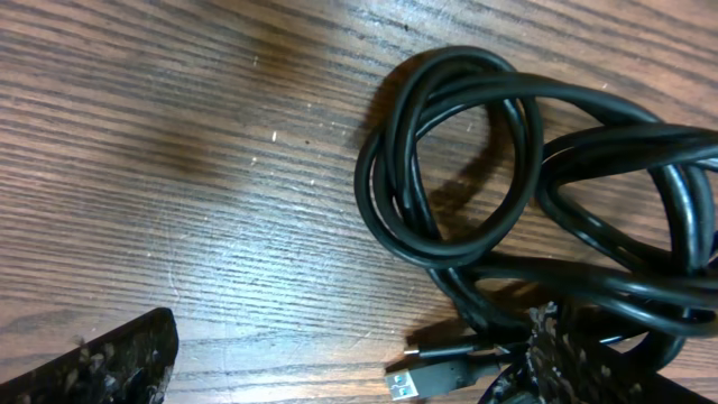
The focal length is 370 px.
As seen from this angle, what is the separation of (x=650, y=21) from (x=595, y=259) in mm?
91

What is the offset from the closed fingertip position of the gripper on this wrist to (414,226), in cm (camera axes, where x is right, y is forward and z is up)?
(1.8, 2.1, 2.6)

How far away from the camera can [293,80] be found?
111 mm

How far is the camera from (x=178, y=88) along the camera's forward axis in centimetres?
10.7

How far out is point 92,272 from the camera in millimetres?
128

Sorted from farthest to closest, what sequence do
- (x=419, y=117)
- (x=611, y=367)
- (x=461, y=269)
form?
1. (x=461, y=269)
2. (x=419, y=117)
3. (x=611, y=367)

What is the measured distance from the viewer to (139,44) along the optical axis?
0.10 meters

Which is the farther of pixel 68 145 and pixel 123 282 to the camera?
pixel 123 282

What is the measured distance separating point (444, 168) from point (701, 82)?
0.10 metres

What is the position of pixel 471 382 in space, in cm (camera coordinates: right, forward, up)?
(5.0, 16.3, -8.1)

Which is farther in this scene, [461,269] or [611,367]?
[461,269]

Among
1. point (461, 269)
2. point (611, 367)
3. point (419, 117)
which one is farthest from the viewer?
point (461, 269)

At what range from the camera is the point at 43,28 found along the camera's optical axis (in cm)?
9.7

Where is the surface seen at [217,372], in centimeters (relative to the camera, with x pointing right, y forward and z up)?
(-6.1, 15.4, -7.2)

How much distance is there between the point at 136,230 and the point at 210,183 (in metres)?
0.03

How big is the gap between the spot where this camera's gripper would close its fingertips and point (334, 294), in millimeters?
51

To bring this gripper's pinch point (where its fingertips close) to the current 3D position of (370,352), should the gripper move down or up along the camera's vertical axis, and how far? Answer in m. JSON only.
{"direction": "down", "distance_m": 0.032}

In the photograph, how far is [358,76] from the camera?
11.3 cm

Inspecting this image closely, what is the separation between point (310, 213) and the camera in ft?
0.42

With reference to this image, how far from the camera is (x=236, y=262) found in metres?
0.13

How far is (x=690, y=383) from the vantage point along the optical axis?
20.0 centimetres

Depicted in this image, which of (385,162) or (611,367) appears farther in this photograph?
(385,162)

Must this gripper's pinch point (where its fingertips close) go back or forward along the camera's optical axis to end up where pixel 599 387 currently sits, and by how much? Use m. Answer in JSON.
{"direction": "back", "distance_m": 0.024}

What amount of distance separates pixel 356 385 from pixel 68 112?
0.498 feet

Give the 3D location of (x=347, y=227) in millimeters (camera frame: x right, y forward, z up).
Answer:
(-5, 134, -9)

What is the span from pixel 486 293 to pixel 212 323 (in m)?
0.11

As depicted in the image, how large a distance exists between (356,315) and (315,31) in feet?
0.35
